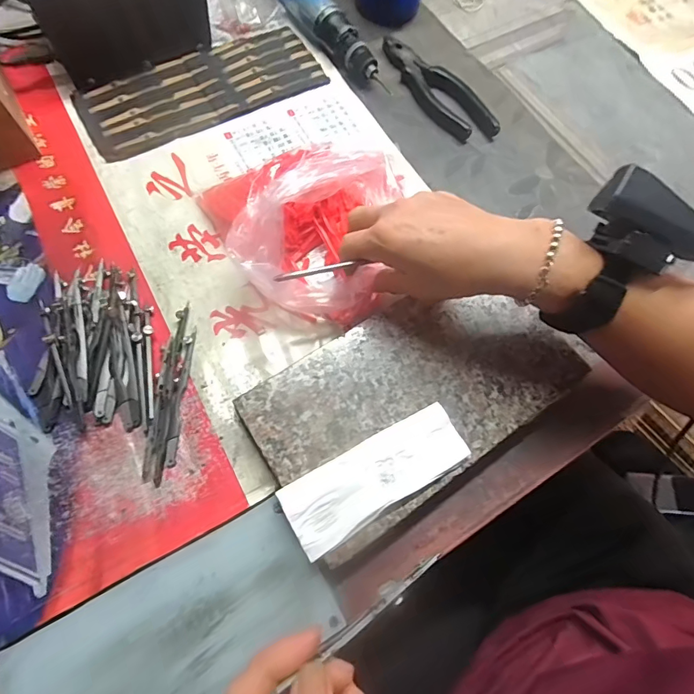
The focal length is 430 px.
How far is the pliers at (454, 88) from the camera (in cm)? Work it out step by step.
Opposite edges: (385, 36), (490, 140)
Real span across the view: about 15.8 cm
Span in the image = sqrt((490 - 385)^2 + (140 - 36)^2) = 148 px
Distance = focal length * real span / span in the image = 430 * 15.8 / 148 = 45.9 cm
